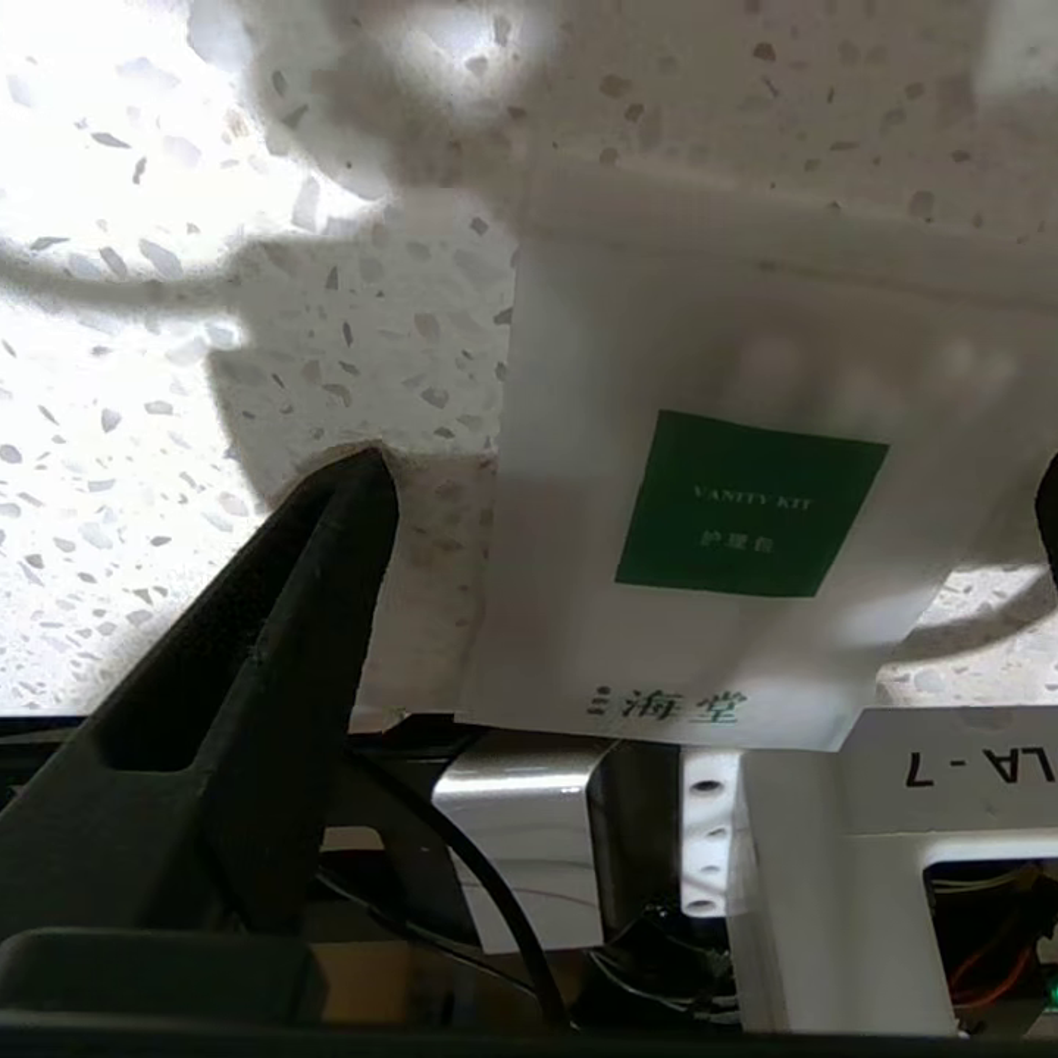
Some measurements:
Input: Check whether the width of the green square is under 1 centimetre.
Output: no
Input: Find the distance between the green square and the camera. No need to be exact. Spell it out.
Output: thirteen centimetres
